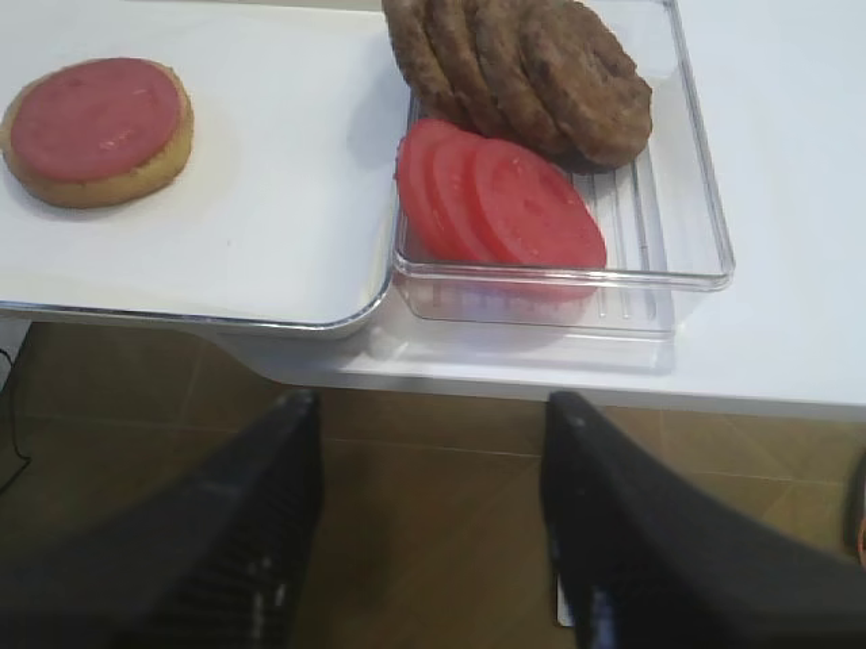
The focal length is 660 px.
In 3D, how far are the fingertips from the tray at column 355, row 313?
15.4 cm.
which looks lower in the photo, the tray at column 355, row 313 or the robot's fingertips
The robot's fingertips.
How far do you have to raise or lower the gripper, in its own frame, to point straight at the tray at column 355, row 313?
3.5 cm down.
